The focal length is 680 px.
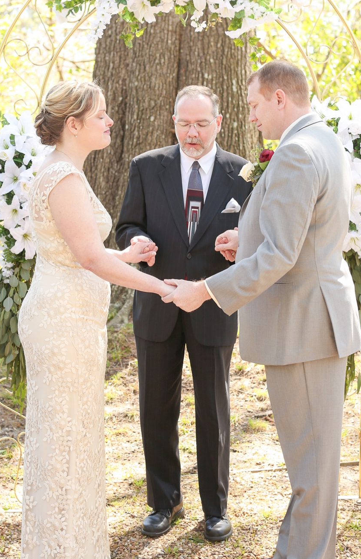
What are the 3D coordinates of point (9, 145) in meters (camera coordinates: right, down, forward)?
(-0.92, -0.72, 3.66)

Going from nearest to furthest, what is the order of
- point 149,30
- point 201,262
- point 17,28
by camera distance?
point 201,262
point 149,30
point 17,28

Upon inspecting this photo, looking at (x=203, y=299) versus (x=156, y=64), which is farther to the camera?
(x=156, y=64)

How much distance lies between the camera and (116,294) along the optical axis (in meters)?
6.11

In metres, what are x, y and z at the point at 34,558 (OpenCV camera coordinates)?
(-0.63, 1.19, 2.95)

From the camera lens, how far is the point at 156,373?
11.7 ft

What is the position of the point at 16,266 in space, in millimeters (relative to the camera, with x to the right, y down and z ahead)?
(-946, -77, 3930)

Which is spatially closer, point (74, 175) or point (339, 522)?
point (74, 175)

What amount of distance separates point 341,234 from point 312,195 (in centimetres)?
26

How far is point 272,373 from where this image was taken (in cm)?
286

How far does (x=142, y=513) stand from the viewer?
3.97 metres

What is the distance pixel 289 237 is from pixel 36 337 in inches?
44.6

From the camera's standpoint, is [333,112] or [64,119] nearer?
[64,119]

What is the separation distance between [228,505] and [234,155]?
6.75ft

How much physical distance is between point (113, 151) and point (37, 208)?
319 cm

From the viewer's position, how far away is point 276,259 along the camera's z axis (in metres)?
2.59

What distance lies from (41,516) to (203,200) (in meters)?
1.68

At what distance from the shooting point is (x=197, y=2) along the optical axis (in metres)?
3.23

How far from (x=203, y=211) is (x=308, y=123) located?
2.78 ft

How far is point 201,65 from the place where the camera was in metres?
5.59

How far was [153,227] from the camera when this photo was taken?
139 inches

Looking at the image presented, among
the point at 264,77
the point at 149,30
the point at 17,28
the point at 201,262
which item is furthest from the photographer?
the point at 17,28

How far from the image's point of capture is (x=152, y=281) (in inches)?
118
